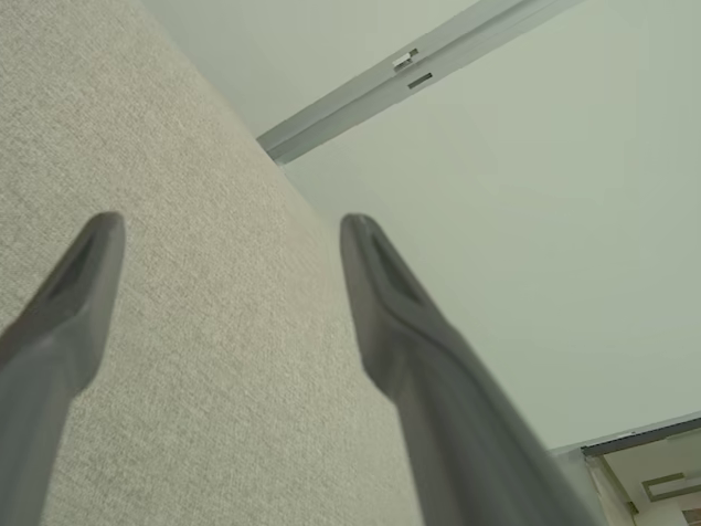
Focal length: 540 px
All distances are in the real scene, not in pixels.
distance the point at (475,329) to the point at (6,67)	1016 mm
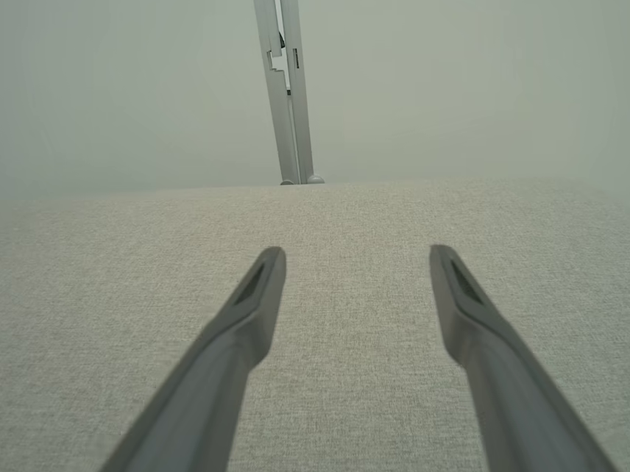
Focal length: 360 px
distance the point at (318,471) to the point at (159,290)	188 mm
